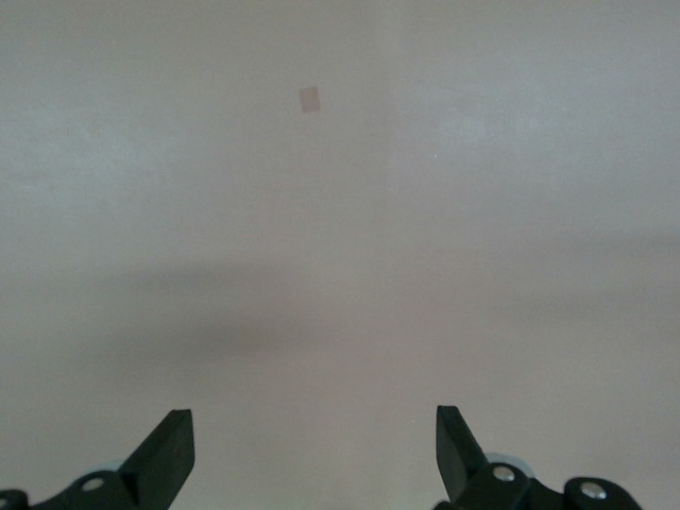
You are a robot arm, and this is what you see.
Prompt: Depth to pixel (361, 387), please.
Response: It's 23.5in away.

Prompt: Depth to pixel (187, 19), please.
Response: It's 19.5in away.

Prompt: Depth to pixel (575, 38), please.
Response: It's 19.7in away.

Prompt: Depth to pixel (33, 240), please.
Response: It's 21.7in away.

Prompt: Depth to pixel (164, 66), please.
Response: It's 19.9in away.

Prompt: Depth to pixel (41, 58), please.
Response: It's 19.9in away.

